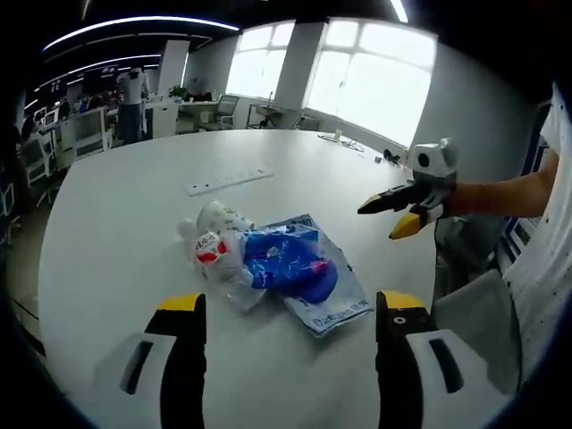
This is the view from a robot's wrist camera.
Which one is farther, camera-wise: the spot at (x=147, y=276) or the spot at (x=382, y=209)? The spot at (x=382, y=209).
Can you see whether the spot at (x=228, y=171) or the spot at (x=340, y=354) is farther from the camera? The spot at (x=228, y=171).
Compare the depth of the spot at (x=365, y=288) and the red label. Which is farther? The spot at (x=365, y=288).
